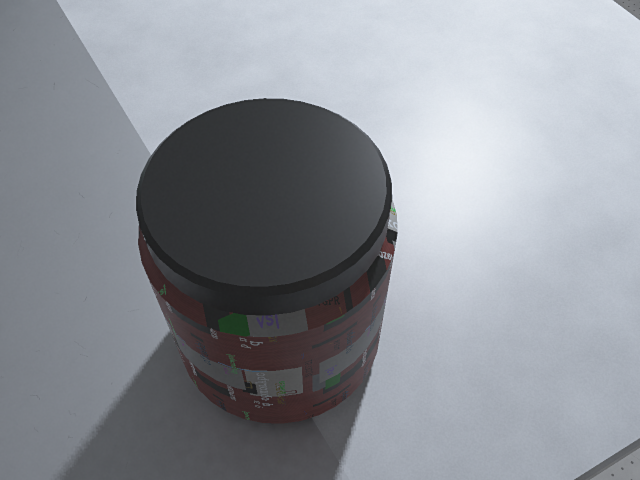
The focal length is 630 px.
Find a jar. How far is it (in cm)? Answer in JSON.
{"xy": [270, 254], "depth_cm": 18.2}
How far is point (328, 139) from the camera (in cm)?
20.8
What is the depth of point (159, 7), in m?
0.42
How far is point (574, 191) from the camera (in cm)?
32.7
